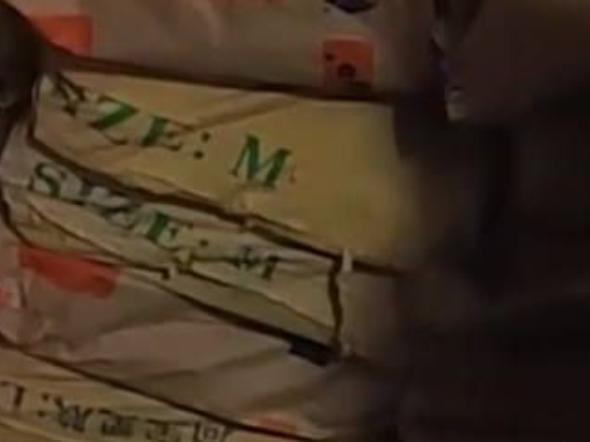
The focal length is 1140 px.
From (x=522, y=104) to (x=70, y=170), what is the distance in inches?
17.74

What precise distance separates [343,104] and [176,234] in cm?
23.9

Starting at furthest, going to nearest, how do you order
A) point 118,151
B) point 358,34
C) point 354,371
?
point 354,371
point 118,151
point 358,34

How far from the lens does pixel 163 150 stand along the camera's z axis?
3.437 ft

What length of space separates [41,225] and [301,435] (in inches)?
14.32

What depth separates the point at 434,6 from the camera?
88.1cm

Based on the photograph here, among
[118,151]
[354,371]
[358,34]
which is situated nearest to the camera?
[358,34]

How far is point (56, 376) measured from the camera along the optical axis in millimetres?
1293

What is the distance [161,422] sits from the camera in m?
1.290

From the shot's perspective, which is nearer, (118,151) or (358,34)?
(358,34)

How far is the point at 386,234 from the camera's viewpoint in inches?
41.11

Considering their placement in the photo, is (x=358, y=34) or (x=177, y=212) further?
(x=177, y=212)

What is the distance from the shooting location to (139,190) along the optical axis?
1.104m

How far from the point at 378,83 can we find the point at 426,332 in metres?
0.276

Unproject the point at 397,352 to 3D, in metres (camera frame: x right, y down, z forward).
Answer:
(0.104, 0.133, 1.150)

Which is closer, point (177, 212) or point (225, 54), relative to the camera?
point (225, 54)

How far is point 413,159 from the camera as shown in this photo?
100.1cm

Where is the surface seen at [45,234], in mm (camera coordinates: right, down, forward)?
(-254, 14, 1176)

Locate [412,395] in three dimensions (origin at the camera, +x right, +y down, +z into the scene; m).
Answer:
(0.122, 0.180, 1.182)

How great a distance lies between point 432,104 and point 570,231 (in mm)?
174

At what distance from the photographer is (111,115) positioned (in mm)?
1045

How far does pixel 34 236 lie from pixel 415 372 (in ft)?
1.359

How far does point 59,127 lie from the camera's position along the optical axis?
107.7cm
